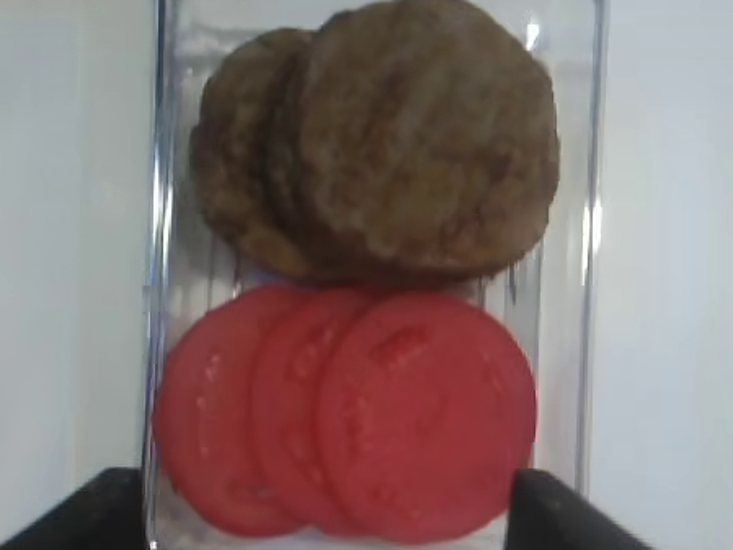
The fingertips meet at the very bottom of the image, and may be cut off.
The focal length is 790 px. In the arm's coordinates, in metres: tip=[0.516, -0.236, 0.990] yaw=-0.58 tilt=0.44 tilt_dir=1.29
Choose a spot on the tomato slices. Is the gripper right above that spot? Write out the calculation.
Tomato slices: at (346, 413)
Spot straight below the gripper: (379, 463)
Offset right in the image: about -0.010 m
Offset up in the image: about 0.016 m
Image right, in the arm's axes = (cos(yaw), sin(yaw)) = (cos(-0.58), sin(-0.58)) = (0.836, -0.548)
Image up, in the arm's axes = (-sin(yaw), cos(yaw)) = (0.548, 0.836)
Move = offset right * image right + offset up * image up = -0.010 * (0.836, -0.548) + 0.016 * (0.548, 0.836) = (0.000, 0.019) m
Goal = tip + move = (0.516, -0.236) + (0.000, 0.019) = (0.516, -0.217) m
Distance to move = sqrt(0.000^2 + 0.019^2) = 0.019 m
Lined up (within 0.02 m)? 0.019 < 0.02, so yes
